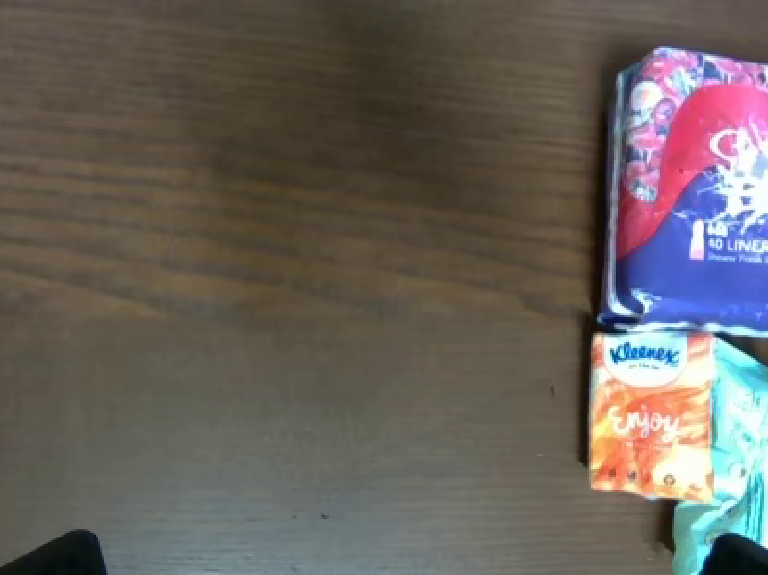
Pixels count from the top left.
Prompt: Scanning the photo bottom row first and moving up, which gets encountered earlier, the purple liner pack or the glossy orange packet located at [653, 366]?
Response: the glossy orange packet

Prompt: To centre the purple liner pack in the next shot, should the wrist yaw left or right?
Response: right

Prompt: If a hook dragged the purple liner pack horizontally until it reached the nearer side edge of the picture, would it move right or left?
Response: right

